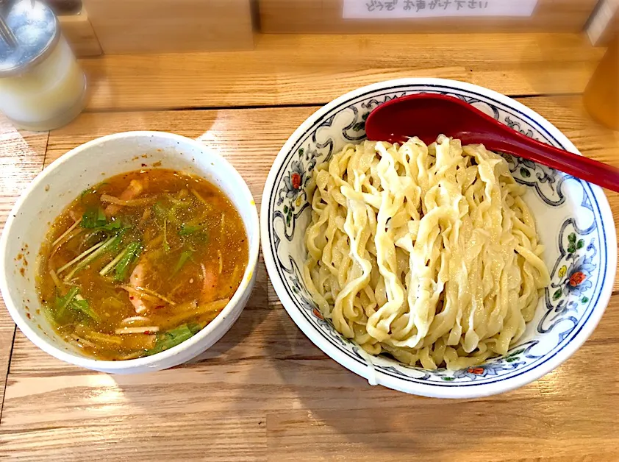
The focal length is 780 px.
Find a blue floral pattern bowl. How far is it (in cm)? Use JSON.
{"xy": [545, 196], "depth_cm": 48.3}
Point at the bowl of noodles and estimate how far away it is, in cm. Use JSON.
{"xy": [434, 249], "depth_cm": 44.7}
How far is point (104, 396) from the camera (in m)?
0.478
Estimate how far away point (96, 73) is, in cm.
60.1
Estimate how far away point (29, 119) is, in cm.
55.6
